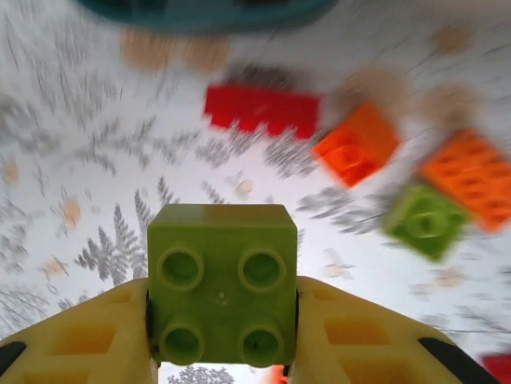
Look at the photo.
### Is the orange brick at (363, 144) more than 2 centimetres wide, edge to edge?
yes

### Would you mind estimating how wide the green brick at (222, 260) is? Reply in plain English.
Looks like 3.0 centimetres.

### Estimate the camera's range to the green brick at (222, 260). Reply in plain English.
Estimated at 7.5 centimetres.

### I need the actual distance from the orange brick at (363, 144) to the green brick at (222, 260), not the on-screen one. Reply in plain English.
Roughly 13.7 centimetres.

